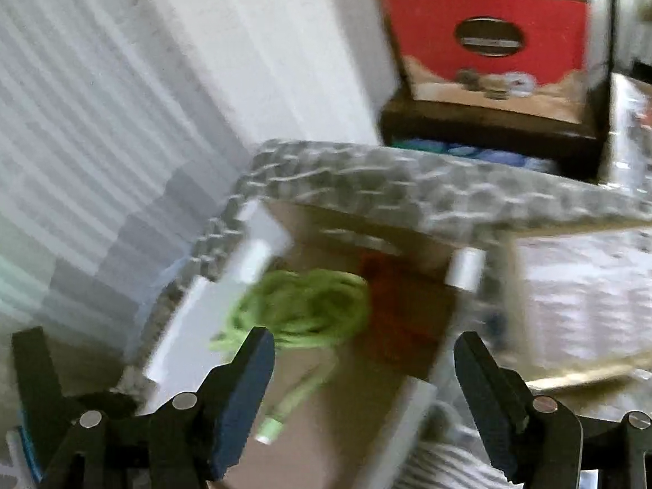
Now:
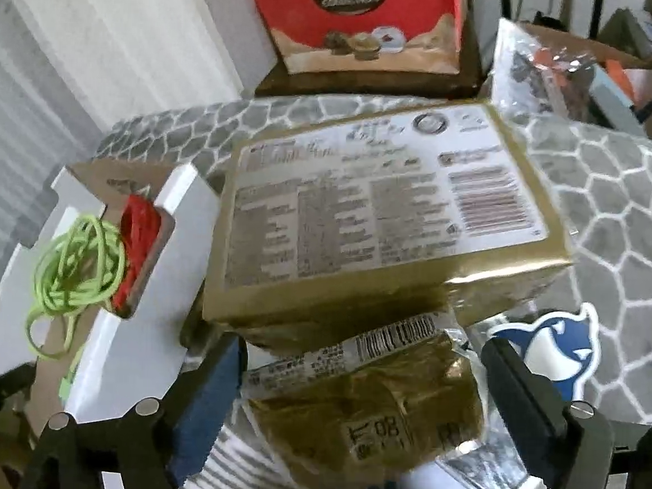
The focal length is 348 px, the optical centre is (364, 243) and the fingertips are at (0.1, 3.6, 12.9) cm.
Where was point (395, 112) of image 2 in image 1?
[623, 229]
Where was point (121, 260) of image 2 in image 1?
[356, 311]
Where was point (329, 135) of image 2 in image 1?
[586, 244]
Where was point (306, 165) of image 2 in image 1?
[576, 269]
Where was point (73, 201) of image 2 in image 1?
[264, 236]
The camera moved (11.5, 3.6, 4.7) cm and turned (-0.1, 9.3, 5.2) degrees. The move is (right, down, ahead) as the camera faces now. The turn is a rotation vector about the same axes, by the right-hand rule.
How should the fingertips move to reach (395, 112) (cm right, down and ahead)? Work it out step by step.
In image 1: (623, 229)
Lens distortion: too large to triangulate
Depth by eye ≈ 15.0 cm
Right of the camera ≈ 1.4 cm
Down from the camera ≈ -6.0 cm
From the fingertips = (right, down, depth) - fingertips = (1.4, -6.0, 15.0) - (0.1, 3.6, 12.9) = (1.3, -9.6, 2.1) cm
Between the fingers? no
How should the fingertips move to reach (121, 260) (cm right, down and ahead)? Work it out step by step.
In image 1: (356, 311)
Lens distortion: too large to triangulate
Depth by eye ≈ 17.0 cm
Right of the camera ≈ -14.5 cm
Down from the camera ≈ 1.0 cm
From the fingertips = (right, down, depth) - fingertips = (-14.5, 1.0, 17.0) - (0.1, 3.6, 12.9) = (-14.6, -2.6, 4.1) cm
Between the fingers? no
